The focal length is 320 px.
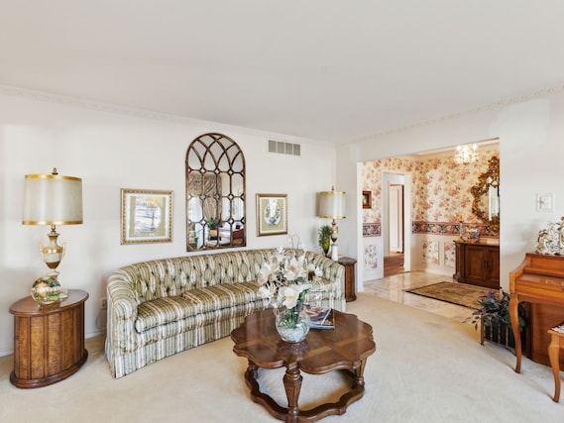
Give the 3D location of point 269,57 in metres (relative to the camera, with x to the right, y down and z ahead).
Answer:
(-0.10, -1.18, 2.46)

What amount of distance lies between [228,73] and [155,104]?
121 cm

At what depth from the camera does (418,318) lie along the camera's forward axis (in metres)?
3.99

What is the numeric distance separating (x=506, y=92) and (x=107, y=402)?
4.40m

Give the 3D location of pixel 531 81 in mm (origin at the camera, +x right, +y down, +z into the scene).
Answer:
(2281, -1186, 2883)

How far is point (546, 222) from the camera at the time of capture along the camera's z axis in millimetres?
3064

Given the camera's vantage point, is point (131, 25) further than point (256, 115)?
No

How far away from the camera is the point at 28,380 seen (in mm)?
2524

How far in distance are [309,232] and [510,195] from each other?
281 cm

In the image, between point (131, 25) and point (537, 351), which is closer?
point (131, 25)

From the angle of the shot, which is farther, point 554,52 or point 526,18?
point 554,52

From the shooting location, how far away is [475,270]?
568cm

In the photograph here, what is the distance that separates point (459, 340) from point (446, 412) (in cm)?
138

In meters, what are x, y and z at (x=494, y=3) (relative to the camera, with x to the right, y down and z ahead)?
(1.21, -1.18, 1.80)

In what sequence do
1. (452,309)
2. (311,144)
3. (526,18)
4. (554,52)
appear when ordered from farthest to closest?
1. (311,144)
2. (452,309)
3. (554,52)
4. (526,18)

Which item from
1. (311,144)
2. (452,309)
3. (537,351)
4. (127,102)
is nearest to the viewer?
(537,351)

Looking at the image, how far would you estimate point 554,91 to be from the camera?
119 inches

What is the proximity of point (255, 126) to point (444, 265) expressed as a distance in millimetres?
4878

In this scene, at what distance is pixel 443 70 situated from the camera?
2.67 meters

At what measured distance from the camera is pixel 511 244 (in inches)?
130

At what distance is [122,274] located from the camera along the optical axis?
10.3ft

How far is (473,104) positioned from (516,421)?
2978mm

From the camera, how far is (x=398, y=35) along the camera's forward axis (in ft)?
6.98
